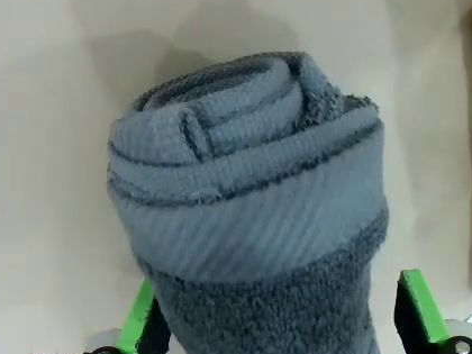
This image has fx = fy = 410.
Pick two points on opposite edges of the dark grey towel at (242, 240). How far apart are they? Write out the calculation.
Actual size ≈ 6.8 cm
Endpoints: (130, 241), (384, 239)
Size in pixels = √((384 − 130)² + (241 − 239)²) = 254 px
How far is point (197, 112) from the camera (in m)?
0.090
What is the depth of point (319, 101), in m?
0.101
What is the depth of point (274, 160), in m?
0.092
